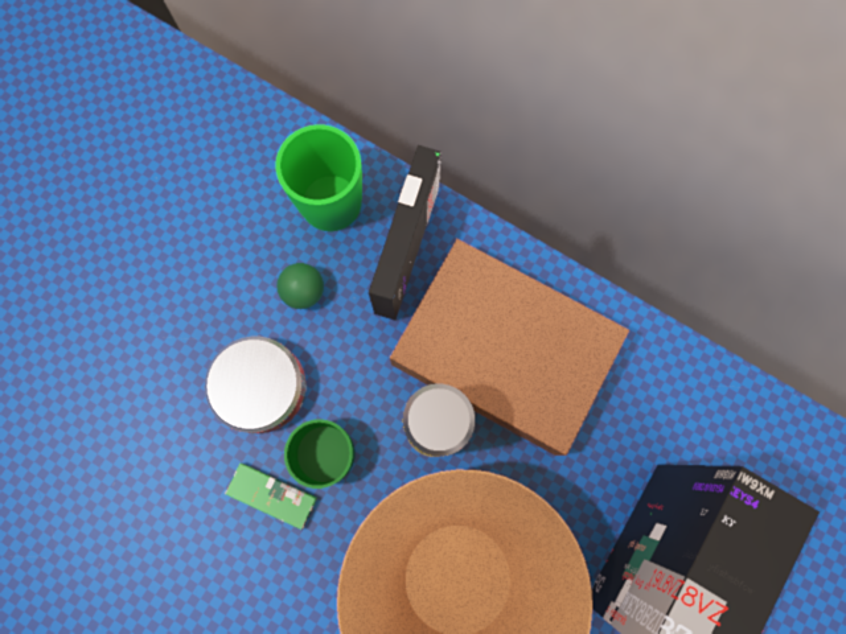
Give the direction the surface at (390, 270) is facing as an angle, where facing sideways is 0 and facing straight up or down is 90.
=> 90 degrees
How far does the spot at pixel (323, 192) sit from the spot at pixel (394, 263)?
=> 15 cm
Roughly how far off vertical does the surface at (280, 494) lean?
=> 90 degrees
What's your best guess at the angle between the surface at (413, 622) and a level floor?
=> 62 degrees
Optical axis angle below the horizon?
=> 79 degrees
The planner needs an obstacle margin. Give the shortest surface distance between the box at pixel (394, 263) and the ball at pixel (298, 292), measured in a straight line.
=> 5 cm
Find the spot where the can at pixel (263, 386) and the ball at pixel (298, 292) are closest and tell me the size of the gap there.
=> 3 cm
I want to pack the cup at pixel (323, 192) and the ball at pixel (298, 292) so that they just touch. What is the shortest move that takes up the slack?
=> 4 cm
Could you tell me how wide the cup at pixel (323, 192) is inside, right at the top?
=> 6 cm
